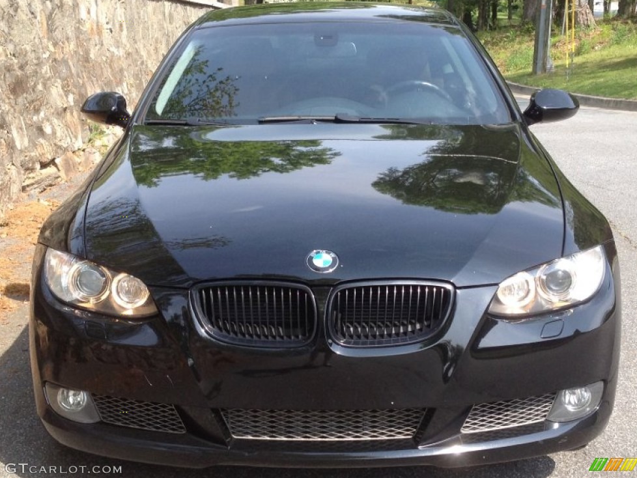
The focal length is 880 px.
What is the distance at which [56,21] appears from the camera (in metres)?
8.42

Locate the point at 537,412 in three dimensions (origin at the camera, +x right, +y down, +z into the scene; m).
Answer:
(0.65, 0.52, 2.62)

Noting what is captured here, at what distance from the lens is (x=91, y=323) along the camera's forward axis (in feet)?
8.35

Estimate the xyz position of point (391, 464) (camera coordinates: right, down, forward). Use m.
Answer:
(0.21, 0.65, 2.52)

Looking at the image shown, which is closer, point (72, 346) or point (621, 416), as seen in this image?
point (72, 346)

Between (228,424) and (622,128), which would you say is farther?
(622,128)

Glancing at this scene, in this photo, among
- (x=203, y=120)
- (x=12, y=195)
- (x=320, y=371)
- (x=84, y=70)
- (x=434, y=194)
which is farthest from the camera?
(x=84, y=70)

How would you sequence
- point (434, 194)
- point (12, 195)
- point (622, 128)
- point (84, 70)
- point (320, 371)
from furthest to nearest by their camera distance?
point (622, 128)
point (84, 70)
point (12, 195)
point (434, 194)
point (320, 371)

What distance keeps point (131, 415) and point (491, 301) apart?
111 centimetres

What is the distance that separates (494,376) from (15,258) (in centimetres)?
390

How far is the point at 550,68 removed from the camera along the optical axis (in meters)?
27.6

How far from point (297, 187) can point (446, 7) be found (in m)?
54.7

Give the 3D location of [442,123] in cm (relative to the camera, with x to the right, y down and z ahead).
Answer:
(54, -50, 381)

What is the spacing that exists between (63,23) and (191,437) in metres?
7.01

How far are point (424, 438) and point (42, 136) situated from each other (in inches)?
234

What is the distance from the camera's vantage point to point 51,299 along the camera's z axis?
2.64 m

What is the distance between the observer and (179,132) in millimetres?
3712

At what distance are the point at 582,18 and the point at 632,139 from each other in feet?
90.6

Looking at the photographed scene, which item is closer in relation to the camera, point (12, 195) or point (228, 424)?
point (228, 424)

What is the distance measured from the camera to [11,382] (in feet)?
12.1

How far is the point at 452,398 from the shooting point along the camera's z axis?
2467 millimetres

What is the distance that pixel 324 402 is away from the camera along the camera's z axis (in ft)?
8.05

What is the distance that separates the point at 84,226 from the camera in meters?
2.80
